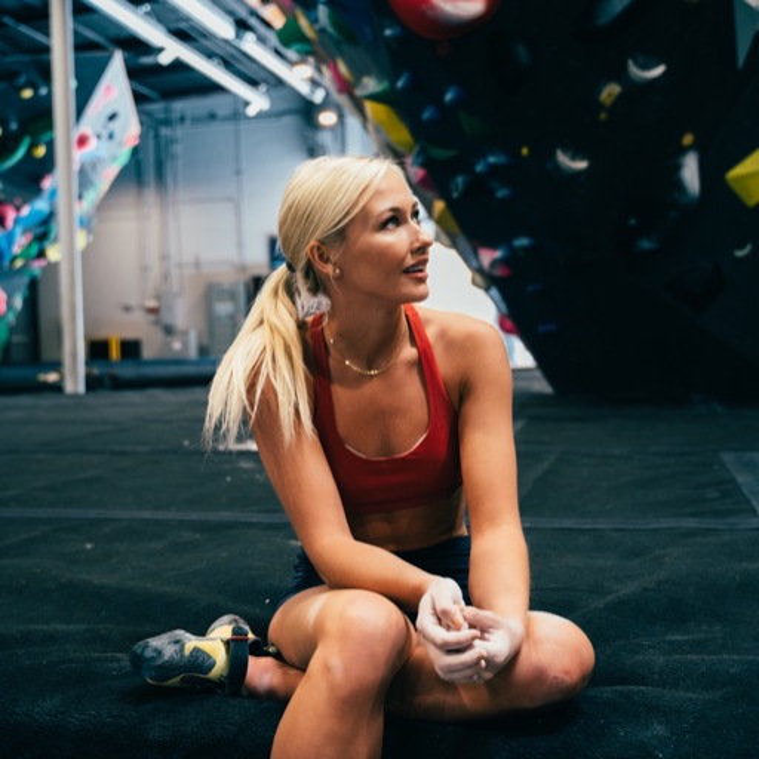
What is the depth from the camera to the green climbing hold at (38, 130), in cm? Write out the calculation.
Opposite edges: (45, 116), (45, 143)
Actual size across the line of sight ≈ 22.8 cm
Size in the image = 143 - 116 = 27 px
Focal length ≈ 790 px
Depth = focal length × actual size / size in the image = 790 × 22.8 / 27 = 667.1 cm
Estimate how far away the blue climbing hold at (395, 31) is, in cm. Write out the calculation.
Opposite edges: (382, 33), (406, 33)
Actual size across the line of sight ≈ 10.3 cm
Size in the image = 406 - 382 = 24 px
Depth = focal length × actual size / size in the image = 790 × 10.3 / 24 = 339.0 cm
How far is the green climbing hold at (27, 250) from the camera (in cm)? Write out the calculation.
Opposite edges: (14, 260), (37, 240)
Actual size across the line of sight ≈ 27.6 cm
Size in the image = √((37 - 14)² + (260 - 240)²) = 30 px
Depth = focal length × actual size / size in the image = 790 × 27.6 / 30 = 726.8 cm
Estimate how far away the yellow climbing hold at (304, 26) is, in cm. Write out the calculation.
Opposite edges: (295, 8), (316, 41)
Actual size across the line of sight ≈ 19.3 cm
Size in the image = √((316 - 295)² + (41 - 8)²) = 39 px
Depth = focal length × actual size / size in the image = 790 × 19.3 / 39 = 390.9 cm
